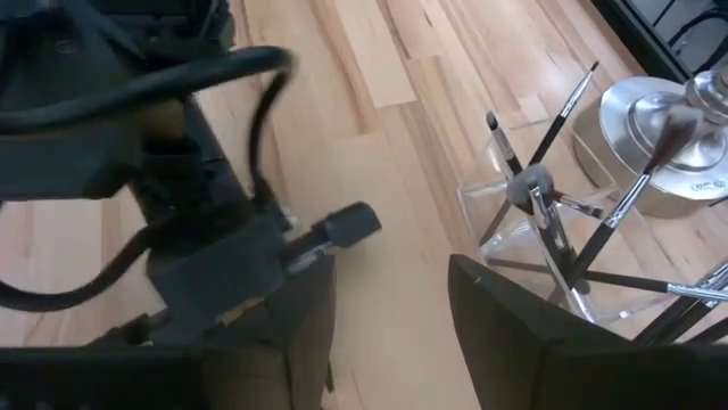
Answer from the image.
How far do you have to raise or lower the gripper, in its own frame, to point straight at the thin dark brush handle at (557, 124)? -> 2.2 cm up
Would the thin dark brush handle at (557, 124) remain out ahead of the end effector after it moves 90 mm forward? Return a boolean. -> true
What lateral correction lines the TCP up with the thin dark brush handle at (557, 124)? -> 11.8 cm right
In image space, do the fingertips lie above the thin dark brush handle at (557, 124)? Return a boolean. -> false
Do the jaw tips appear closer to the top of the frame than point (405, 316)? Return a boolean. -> true
